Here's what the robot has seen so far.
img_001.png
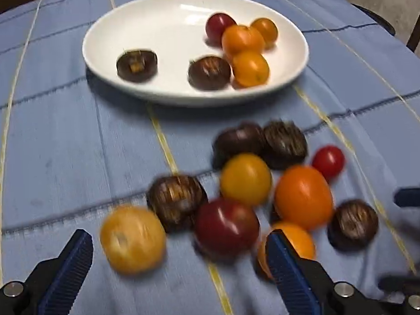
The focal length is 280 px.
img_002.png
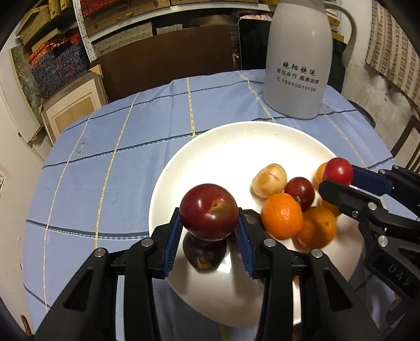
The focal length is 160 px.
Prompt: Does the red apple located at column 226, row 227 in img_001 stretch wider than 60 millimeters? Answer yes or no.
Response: No

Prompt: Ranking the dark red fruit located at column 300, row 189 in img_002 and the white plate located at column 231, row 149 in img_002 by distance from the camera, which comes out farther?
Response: white plate

